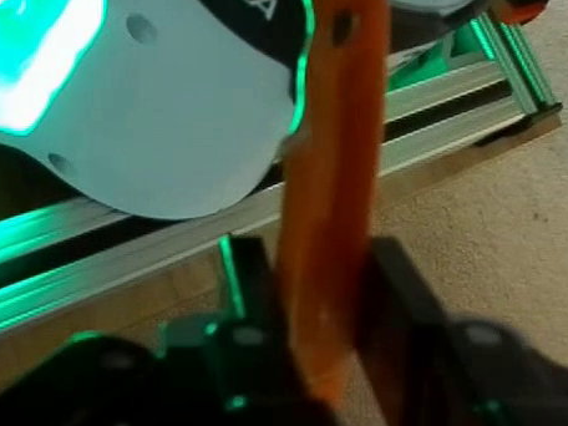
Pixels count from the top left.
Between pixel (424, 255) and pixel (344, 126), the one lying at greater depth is pixel (424, 255).
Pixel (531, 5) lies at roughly 542 millimetres from the camera.
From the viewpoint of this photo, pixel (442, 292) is 1586 millimetres away.
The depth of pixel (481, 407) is 111 millimetres.
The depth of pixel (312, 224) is 159 millimetres.
